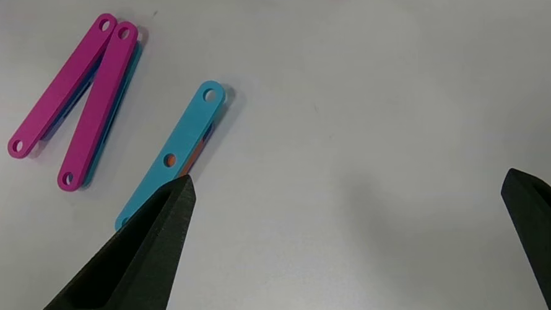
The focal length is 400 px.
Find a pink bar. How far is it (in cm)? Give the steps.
Location: (46, 111)
Endpoints: (13, 157), (114, 16)
Span in pixels = sqrt((114 - 13)**2 + (157 - 16)**2) = 173 px
Real span ~ 12.9 cm
Distance = focal length * real span / span in pixels = 400 * 12.9 / 173 = 29.8 cm
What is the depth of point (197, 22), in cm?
28.9
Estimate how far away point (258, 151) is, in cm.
26.1
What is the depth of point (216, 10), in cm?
28.7
